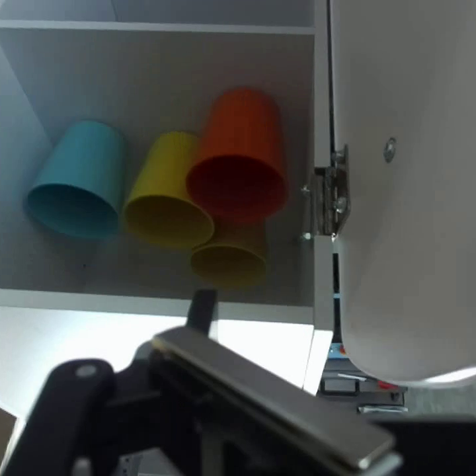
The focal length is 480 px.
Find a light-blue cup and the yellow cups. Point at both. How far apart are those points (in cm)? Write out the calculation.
Light-blue cup: pixel (80, 166), depth ≈ 39.4 cm
Yellow cups: pixel (166, 172), depth ≈ 39.9 cm
Difference in the image plane ≈ 6.9 cm
Depth difference = 39.9 - 39.4 = 0.5 cm
Total distance = √(difference in the image plane² + depth difference²) = √(6.9² + 0.5²) = 6.9 cm
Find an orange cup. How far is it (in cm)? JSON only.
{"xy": [242, 125], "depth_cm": 35.9}
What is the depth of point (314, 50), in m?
0.338
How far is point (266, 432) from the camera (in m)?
0.080
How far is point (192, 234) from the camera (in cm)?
43.1
